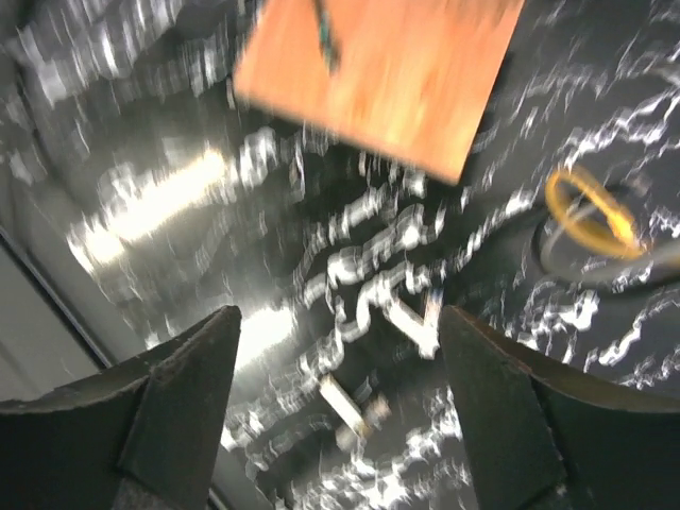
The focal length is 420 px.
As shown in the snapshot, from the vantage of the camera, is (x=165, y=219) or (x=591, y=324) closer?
(x=165, y=219)

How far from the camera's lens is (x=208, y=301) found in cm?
37.8

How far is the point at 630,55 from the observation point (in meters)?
0.417

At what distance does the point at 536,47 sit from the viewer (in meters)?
0.408

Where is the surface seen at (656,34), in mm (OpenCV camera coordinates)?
(317, -229, 419)

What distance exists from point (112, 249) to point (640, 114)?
0.529m

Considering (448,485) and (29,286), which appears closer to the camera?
(29,286)

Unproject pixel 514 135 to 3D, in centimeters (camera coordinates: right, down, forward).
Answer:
(16.7, -12.1, 40.5)

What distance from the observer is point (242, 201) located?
382 millimetres

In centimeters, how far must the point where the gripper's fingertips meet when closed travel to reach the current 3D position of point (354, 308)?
24.2

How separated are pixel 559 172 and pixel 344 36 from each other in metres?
0.239

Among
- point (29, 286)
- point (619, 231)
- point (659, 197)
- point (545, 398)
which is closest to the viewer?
point (545, 398)

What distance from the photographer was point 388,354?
1.285ft

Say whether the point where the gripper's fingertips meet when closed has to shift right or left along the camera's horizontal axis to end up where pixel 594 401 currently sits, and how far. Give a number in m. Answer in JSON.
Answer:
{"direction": "right", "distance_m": 0.041}

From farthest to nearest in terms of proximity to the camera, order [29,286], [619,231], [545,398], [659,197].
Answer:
[659,197] > [619,231] > [29,286] > [545,398]

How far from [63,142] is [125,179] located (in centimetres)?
6.3

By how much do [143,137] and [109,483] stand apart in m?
0.369

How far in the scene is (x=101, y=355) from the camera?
370 mm

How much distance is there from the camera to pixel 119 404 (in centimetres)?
7.1

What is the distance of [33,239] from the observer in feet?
1.203

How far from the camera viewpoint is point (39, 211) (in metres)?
0.367

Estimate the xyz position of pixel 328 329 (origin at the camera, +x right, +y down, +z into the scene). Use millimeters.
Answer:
(-14, 65, 387)

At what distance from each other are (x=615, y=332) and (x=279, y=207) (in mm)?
353

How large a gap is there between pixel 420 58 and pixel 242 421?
1.221ft

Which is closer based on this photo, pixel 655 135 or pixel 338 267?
pixel 338 267

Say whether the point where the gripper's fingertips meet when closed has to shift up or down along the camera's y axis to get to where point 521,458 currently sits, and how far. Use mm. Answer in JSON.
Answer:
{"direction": "down", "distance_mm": 21}

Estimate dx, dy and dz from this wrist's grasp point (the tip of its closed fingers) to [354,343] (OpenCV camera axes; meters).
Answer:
(0.011, 0.059, 0.240)
